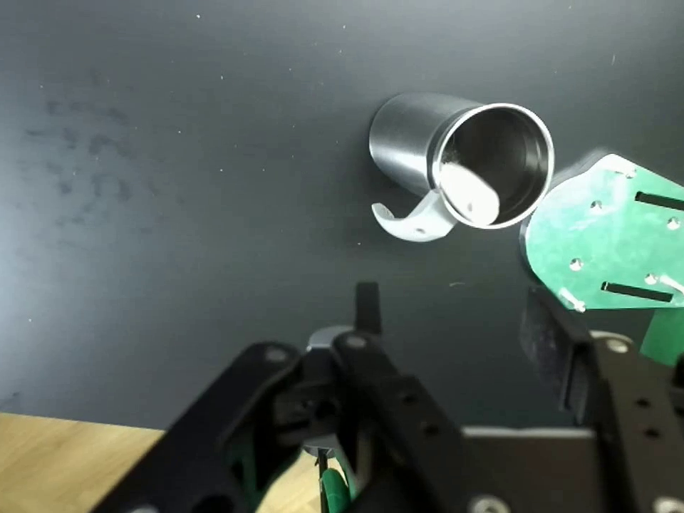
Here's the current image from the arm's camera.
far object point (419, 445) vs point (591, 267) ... point (591, 267)
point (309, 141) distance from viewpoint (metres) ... 0.569
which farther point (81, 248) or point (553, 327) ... point (81, 248)
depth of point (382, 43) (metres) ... 0.542
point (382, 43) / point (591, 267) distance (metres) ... 0.354
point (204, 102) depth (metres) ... 0.550
